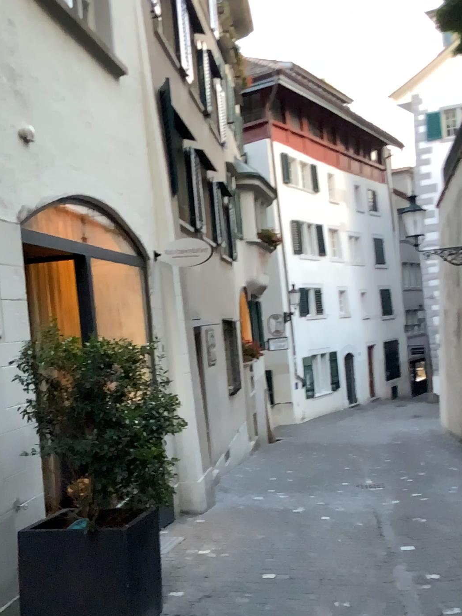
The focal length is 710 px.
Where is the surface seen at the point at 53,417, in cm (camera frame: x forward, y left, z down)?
(368, 93, 58)

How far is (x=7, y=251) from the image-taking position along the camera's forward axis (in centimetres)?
410

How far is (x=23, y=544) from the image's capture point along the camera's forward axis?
12.1 feet

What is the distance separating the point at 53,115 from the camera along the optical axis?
16.3 feet

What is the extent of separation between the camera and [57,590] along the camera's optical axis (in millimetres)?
3614

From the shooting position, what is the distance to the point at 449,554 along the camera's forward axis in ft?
15.6

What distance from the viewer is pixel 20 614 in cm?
366

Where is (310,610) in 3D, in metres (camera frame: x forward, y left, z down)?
(3.92, -0.45, 1.72)

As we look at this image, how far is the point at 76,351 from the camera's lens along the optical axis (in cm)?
359

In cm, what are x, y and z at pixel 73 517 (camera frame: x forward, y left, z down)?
(373, 84, 112)

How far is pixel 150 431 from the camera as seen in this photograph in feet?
12.7

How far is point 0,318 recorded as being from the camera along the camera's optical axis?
397 cm
